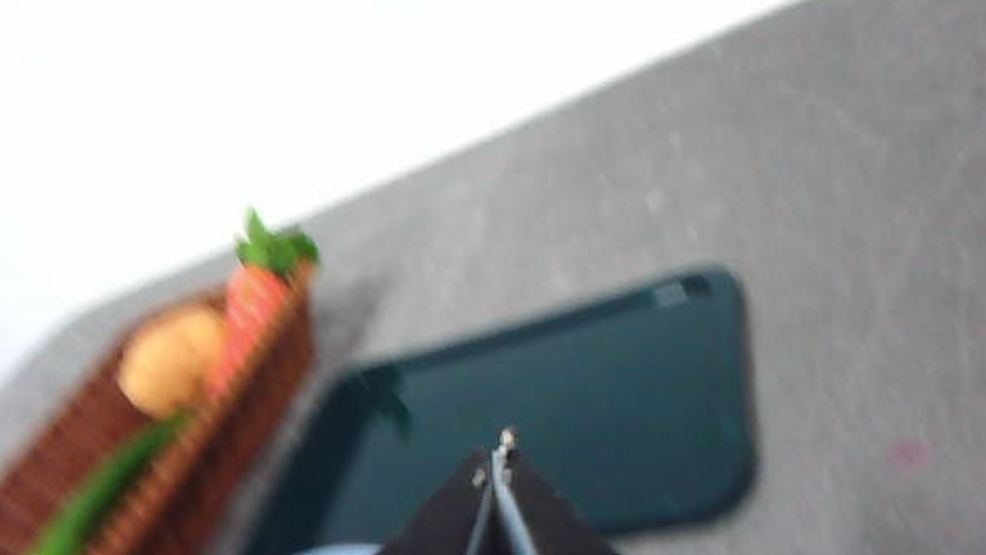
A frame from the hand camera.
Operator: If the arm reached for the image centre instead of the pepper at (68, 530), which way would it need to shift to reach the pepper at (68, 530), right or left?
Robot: Left.
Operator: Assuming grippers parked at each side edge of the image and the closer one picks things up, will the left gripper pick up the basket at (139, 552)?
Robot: Yes.
